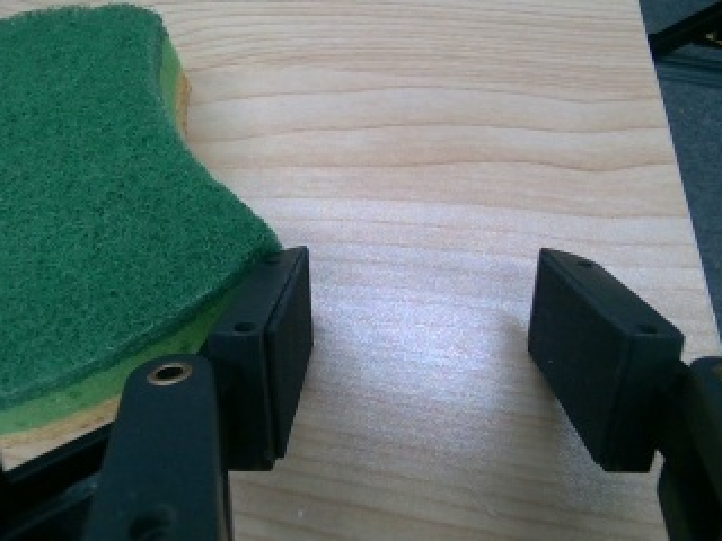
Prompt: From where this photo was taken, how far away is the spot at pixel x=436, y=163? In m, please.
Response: about 0.137 m

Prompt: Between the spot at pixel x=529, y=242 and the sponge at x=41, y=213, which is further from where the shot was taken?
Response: the spot at pixel x=529, y=242

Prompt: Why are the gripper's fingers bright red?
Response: They aren't red; they're black.

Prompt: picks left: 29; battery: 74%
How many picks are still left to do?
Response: 29 picks

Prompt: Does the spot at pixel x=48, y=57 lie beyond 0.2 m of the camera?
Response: no

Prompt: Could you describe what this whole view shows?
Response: Two black gripper fingers are held open over a tabletop with a pale wood-grain pattern. On the left is a sponge with a dark green scouring top and lighter layers beneath it. Past the table's right edge, a dark floor is visible.

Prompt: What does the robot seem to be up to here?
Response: It seems to be positioning its open gripper near a sponge, perhaps to pick it up.

